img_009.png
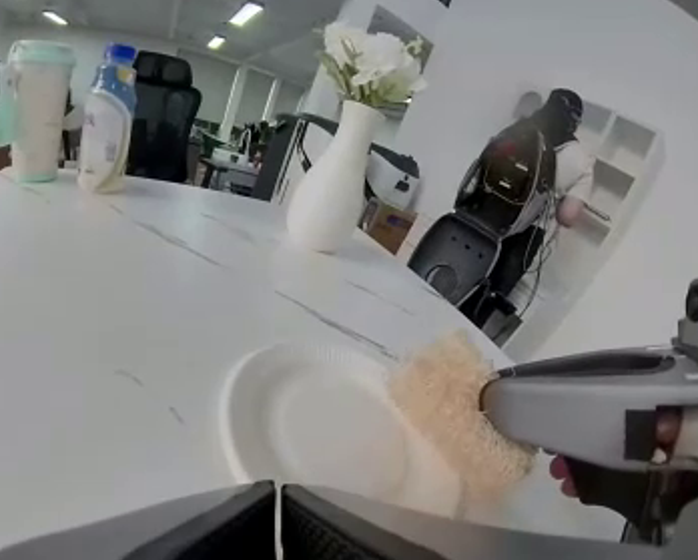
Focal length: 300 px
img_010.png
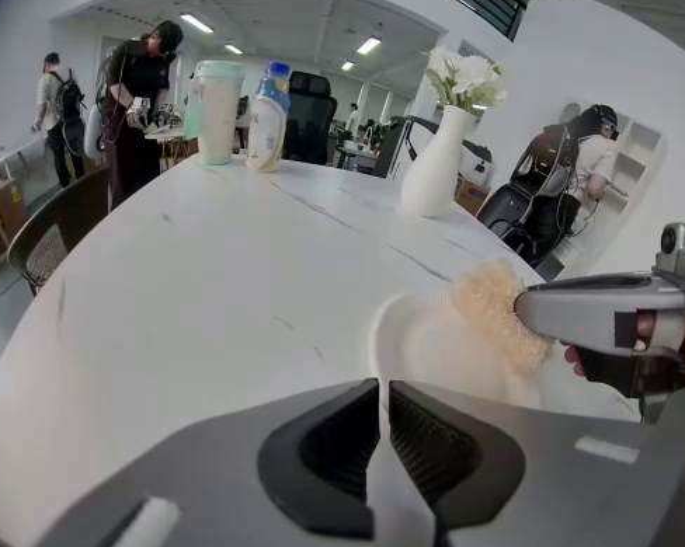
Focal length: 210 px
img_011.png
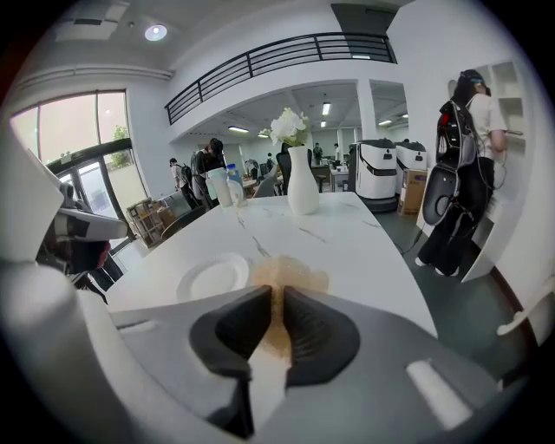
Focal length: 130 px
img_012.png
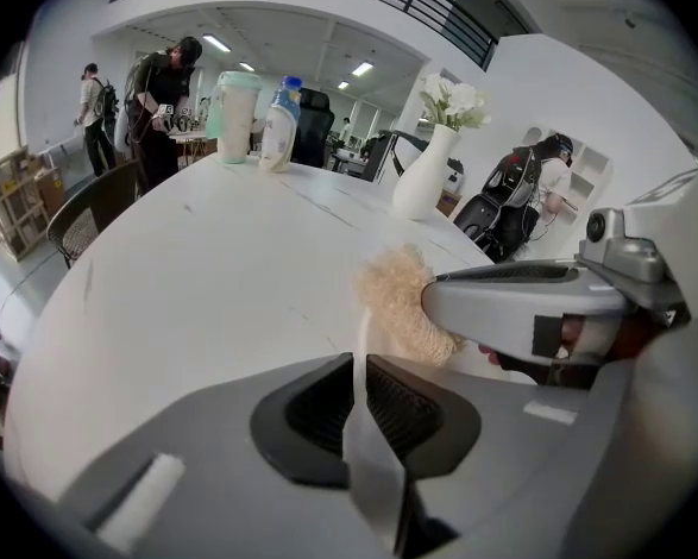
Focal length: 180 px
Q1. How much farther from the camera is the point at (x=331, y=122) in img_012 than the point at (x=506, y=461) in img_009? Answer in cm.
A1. 121.7

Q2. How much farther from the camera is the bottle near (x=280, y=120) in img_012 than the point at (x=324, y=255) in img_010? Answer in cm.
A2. 3.9

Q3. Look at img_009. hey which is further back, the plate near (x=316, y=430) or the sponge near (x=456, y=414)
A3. plate

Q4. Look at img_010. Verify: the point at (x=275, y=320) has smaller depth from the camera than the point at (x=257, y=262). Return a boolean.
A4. True

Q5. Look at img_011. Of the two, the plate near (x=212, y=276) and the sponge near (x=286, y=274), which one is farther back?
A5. plate

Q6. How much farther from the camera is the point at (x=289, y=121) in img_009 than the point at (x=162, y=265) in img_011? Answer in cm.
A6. 187.1

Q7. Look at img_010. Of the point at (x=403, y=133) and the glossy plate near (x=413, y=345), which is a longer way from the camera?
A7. point at (x=403, y=133)

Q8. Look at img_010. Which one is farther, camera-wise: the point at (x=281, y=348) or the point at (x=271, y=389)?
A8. point at (x=281, y=348)

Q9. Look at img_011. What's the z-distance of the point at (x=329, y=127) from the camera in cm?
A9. 439.5

